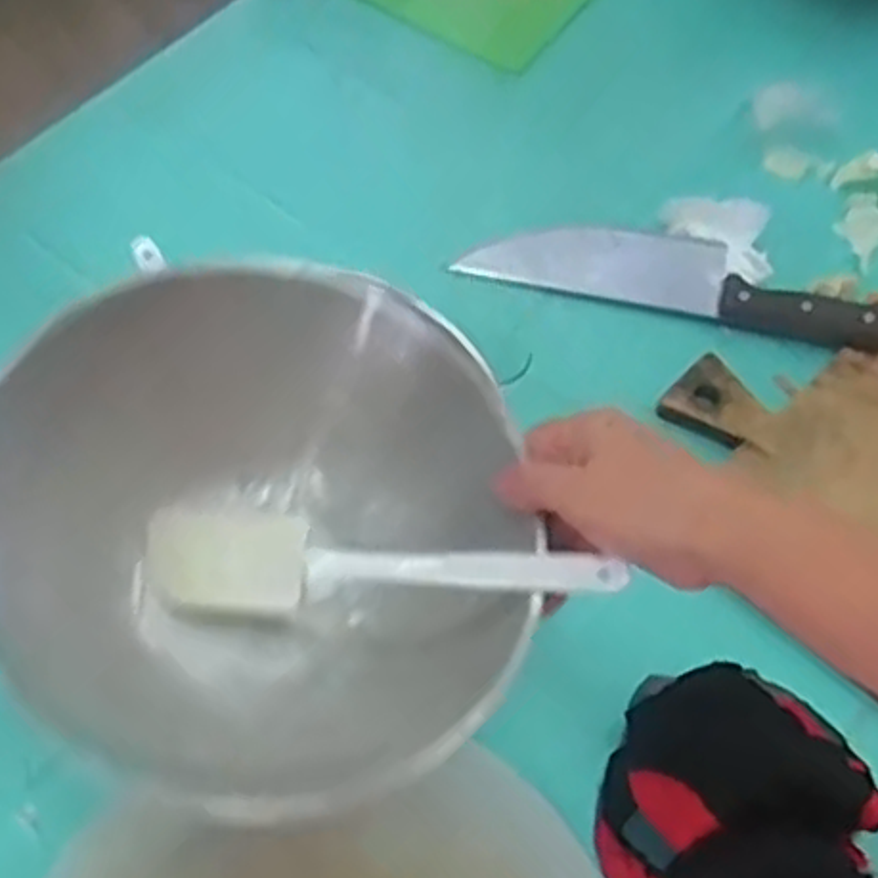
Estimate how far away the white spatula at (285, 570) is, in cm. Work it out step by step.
Edge pixels: (141, 565), (624, 565)
Actual size ≈ 21.6 cm
Size in the image = 624 − 141 = 483 px
Focal length ≈ 1110 px
Distance from the camera = focal length × actual size / size in the image = 1110 × 21.6 / 483 = 49.6 cm
